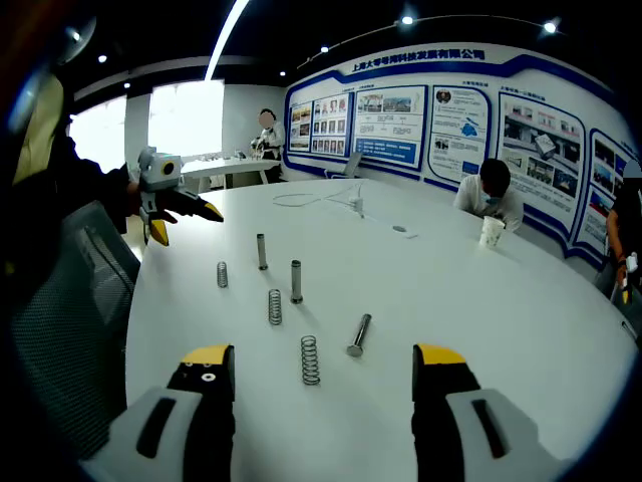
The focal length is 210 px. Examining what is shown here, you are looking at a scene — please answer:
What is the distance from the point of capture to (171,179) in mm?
284

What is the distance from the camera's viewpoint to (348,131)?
113.88 inches

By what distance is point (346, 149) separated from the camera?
3.04 m

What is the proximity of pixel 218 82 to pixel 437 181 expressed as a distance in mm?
4772

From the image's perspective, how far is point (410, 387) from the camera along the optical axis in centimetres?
16.1

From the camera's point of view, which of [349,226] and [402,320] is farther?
[349,226]

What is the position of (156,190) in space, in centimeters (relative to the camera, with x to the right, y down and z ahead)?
(-29.7, -10.2, 27.7)

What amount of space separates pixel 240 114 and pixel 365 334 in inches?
202.43

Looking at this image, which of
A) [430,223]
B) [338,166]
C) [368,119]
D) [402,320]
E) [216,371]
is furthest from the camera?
[338,166]

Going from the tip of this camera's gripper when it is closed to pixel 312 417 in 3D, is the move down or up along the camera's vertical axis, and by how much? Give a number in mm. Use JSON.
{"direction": "down", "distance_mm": 80}

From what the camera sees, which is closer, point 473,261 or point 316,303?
point 316,303

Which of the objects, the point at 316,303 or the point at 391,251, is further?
the point at 391,251

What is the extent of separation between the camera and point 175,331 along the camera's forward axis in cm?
19.1

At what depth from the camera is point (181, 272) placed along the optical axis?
29.7 cm

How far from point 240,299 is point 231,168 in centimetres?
222.0

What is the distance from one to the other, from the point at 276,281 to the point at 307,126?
13.913 feet

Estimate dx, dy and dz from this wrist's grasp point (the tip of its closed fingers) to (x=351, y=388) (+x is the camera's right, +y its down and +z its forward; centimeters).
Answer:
(2.1, 6.8, 3.8)

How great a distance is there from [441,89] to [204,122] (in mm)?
4418

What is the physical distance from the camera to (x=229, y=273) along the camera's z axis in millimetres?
311

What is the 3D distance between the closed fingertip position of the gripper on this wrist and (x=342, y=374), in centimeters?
8.1

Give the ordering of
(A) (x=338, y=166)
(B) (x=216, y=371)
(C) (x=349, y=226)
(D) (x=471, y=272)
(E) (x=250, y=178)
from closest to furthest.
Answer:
(B) (x=216, y=371) < (D) (x=471, y=272) < (C) (x=349, y=226) < (E) (x=250, y=178) < (A) (x=338, y=166)

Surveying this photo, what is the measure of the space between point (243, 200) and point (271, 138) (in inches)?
89.54

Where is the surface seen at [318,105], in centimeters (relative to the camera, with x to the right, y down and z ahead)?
(-11.6, -264.9, 329.9)

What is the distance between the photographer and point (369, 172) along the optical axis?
9.133ft

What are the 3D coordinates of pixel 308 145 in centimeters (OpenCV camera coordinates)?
(-32.4, -205.2, 385.4)

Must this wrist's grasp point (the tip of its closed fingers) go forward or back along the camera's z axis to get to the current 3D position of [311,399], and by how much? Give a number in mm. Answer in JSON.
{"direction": "forward", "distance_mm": 26}

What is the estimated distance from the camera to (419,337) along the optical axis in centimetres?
21.8
